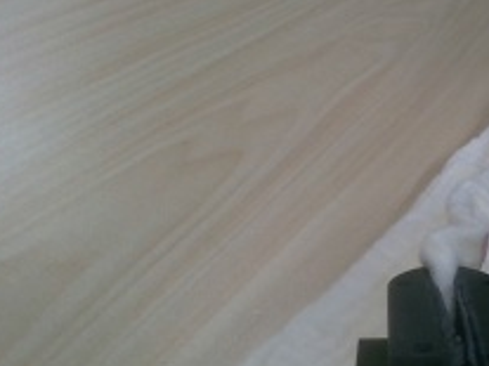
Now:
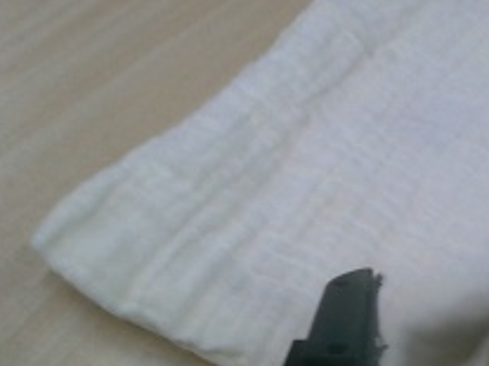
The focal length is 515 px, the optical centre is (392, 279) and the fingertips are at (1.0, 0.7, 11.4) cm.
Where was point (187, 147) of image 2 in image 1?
[334, 309]
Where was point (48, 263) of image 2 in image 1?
out of view
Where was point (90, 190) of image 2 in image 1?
[258, 355]
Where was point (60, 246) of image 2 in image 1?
out of view
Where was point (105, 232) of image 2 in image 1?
out of view
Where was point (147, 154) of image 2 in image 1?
[301, 319]
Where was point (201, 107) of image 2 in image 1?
[347, 272]
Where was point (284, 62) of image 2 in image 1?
[420, 223]
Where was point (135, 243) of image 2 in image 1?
out of view
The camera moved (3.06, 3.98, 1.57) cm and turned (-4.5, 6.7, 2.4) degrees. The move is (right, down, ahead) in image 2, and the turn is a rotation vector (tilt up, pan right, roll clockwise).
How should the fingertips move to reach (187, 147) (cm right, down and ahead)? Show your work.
In image 1: (334, 309)
Lens distortion: small
Corrected for the turn = (334, 309) rotated by (4.5, -6.7, -2.4) degrees = (273, 272)
Shift in y = 272 - 147 = 125 px
Pixels from centre = 272 - 279 = -7 px
Depth = (focal length * move down - pixels from centre * move ahead) / shift = (515 * 3.98 - (-7) * 1.57) / 125 = (2049.7 - (-10.99)) / 125 = 2060.69 / 125 = 16.5 cm
Right of the camera = (x - centre x) * depth / focal length = (187 - 392) * 16.5 / 515 = -6.6 cm
Down from the camera = (y - centre y) * depth / focal length = (147 - 279) * 16.5 / 515 = -4.2 cm
Offset = (right, down, depth) - fingertips = (-6.6, -4.2, 16.5) - (1.0, 0.7, 11.4) = (-7.6, -4.9, 5.1) cm
Would closing now pinch that exact spot? no
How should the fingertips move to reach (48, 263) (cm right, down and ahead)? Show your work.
In image 1: out of view, so can't triangulate
Depth ≈ 12.9 cm
Right of the camera = (x - centre x) * depth / focal length = (48 - 392) * 12.9 / 515 = -8.6 cm
Down from the camera = (y - centre y) * depth / focal length = (263 - 279) * 12.9 / 515 = -0.4 cm
Offset = (right, down, depth) - fingertips = (-8.6, -0.4, 12.9) - (1.0, 0.7, 11.4) = (-9.6, -1.1, 1.5) cm
Would closing now pinch that exact spot? no
